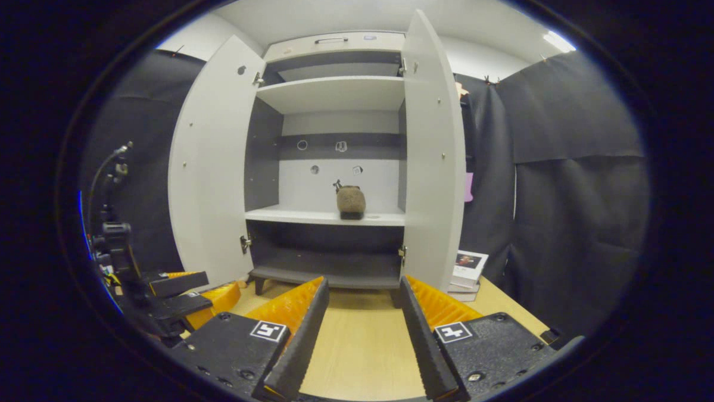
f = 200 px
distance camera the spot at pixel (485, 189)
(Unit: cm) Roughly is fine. 90 cm
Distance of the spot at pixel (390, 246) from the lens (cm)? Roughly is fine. 76 cm
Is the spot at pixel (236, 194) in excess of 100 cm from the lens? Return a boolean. false
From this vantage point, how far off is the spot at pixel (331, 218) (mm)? 487 mm
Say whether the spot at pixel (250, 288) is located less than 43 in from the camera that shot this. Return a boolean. true
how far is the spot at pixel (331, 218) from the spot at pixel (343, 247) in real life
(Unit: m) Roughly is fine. 0.33 m
